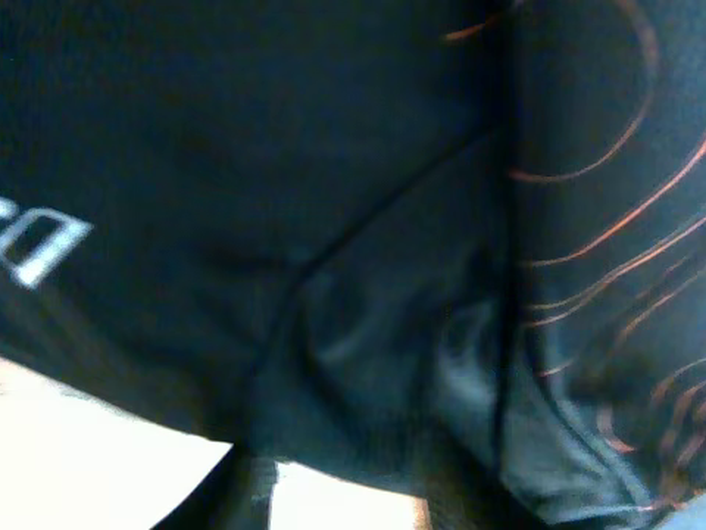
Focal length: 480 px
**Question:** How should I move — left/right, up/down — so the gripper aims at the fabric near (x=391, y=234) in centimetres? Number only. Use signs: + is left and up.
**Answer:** (-1, +4)

